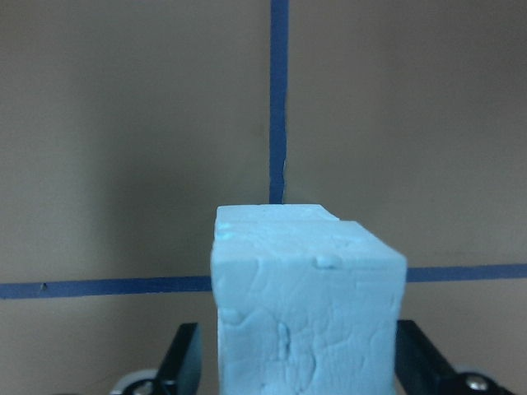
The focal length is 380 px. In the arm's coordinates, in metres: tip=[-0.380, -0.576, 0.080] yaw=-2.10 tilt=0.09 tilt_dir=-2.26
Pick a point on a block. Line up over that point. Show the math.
Block: pixel (308, 287)
Where the gripper would land: (295, 335)
Offset right in the image ≈ 0.001 m
Offset up in the image ≈ 0.031 m
Image right, in the arm's axes = (cos(yaw), sin(yaw)) = (cos(-2.10), sin(-2.10)) = (-0.505, -0.863)
Image up, in the arm's axes = (-sin(yaw), cos(yaw)) = (0.863, -0.505)
Move = offset right · image right + offset up · image up = 0.001 · (-0.505, -0.863) + 0.031 · (0.863, -0.505) = (0.026, -0.017) m
New position = tip + move = (-0.380, -0.576) + (0.026, -0.017) = (-0.354, -0.593) m
Length of the move = √(0.026² + (-0.017)²) = 0.031 m
Lined up already (within 0.02 m)? 0.031 ≥ 0.02, so no
